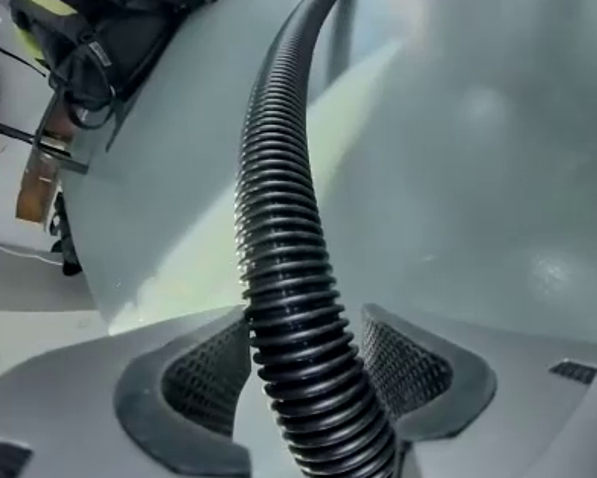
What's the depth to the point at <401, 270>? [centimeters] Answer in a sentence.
The distance from the camera to the point at <401, 270> is 18.4 cm.
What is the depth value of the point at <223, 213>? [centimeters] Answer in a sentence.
The point at <223, 213> lies at roughly 27.0 cm from the camera.
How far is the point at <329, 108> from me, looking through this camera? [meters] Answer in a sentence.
From where the picture was taken, the point at <329, 108> is about 0.224 m away.
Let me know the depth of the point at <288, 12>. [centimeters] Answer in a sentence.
The point at <288, 12> has a depth from the camera of 27.0 cm.
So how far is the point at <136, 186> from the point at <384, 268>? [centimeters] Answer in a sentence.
As the crow flies, the point at <136, 186> to the point at <384, 268> is 43.3 cm.
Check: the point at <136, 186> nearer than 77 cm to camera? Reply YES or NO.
YES
